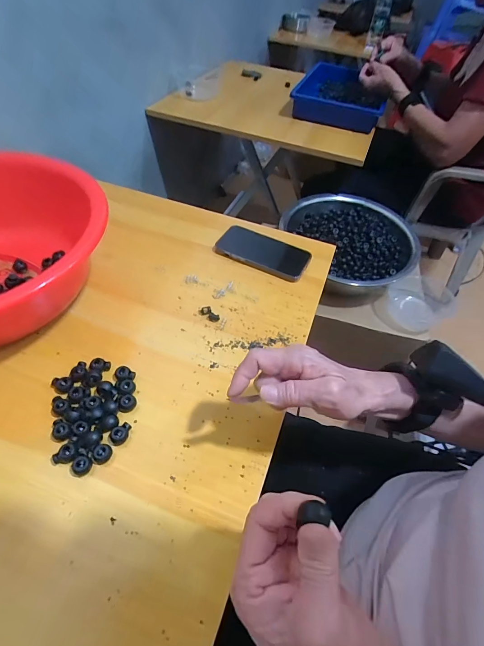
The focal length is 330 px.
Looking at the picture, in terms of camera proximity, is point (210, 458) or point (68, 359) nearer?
point (210, 458)

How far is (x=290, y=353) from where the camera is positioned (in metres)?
0.28

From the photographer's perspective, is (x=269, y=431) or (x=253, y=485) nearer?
(x=253, y=485)

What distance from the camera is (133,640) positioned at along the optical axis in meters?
0.25

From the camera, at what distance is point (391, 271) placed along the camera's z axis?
31.73 inches

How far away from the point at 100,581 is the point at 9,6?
770 mm

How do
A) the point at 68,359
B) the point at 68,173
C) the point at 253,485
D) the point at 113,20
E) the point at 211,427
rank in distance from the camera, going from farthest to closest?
the point at 113,20 > the point at 68,173 > the point at 68,359 > the point at 211,427 > the point at 253,485

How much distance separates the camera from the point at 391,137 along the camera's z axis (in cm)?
85.3

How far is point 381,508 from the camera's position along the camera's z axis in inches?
13.63

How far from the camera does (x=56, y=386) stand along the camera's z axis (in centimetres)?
37.1

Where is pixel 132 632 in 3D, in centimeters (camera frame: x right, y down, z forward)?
(-8.3, 23.5, 25.4)

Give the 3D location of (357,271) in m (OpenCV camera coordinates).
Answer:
(0.279, -0.124, 0.807)

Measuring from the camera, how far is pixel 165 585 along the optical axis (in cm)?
27.5

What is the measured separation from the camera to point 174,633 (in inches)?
10.08

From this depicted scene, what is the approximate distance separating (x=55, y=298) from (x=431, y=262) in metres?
1.43

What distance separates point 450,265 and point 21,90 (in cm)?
147.9

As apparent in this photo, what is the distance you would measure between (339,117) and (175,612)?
3.399 ft

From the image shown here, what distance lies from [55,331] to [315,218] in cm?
68.8

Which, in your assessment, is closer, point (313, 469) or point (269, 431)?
point (269, 431)

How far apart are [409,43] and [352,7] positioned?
36.1 centimetres

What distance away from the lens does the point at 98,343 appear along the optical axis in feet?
1.37

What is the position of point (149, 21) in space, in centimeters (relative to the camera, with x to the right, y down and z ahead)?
(-22.6, -73.8, 81.8)

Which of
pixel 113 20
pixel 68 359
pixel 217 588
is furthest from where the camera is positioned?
pixel 113 20
